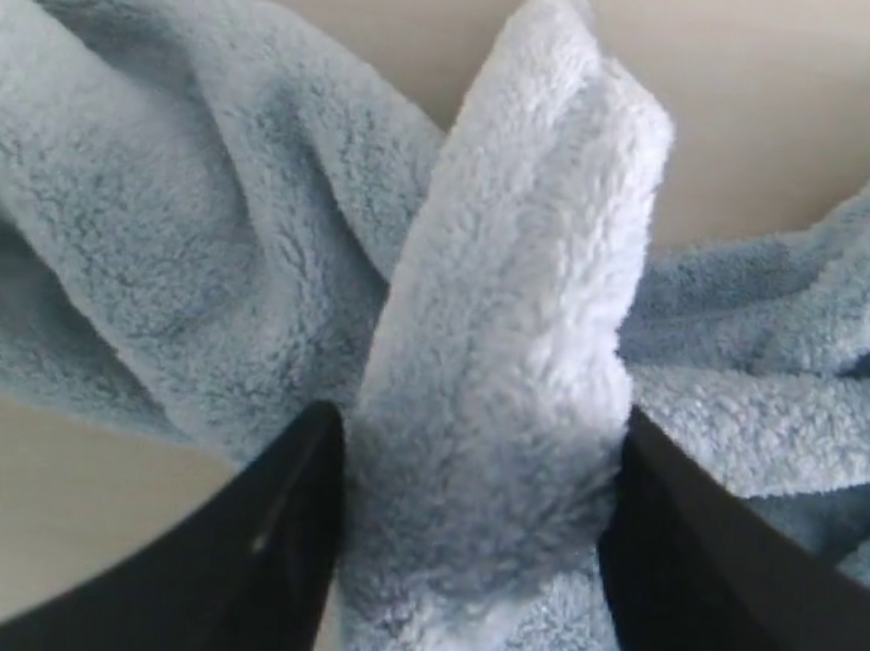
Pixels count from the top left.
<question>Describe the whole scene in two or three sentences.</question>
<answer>A fluffy blue-grey towel lies crumpled across a plain beige surface. Part of it rises in a fold toward the camera, between two dark, blurry gripper fingers at the bottom of the view.</answer>
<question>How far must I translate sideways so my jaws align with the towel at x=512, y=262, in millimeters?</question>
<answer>Right: 5 millimetres</answer>
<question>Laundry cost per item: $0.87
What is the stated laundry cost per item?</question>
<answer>The laundry cost per item is $0.87.</answer>
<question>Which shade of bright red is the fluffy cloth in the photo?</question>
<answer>It isn't red; it's pale blue-grey.</answer>
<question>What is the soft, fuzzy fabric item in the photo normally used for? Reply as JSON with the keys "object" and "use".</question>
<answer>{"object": "towel", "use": "drying or wiping things"}</answer>
